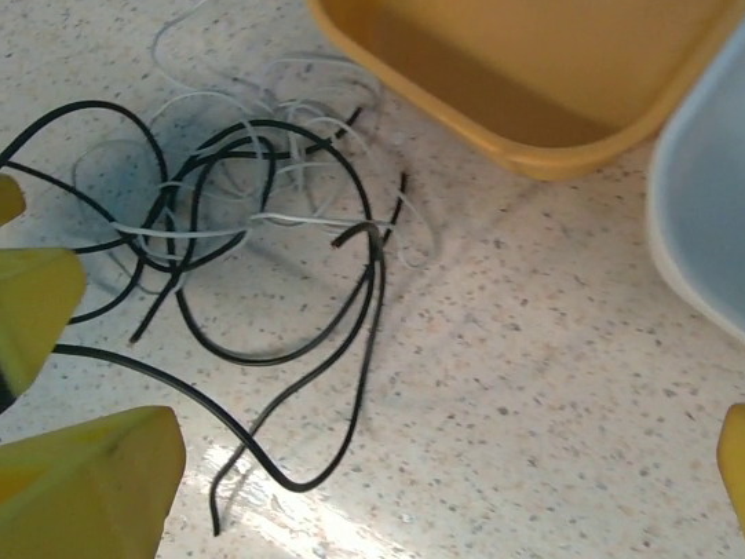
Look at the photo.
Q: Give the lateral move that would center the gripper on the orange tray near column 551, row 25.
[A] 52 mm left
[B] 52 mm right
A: B
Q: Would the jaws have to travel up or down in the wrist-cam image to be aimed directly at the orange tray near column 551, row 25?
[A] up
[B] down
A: A
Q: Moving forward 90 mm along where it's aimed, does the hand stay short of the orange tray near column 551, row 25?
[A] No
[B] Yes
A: B
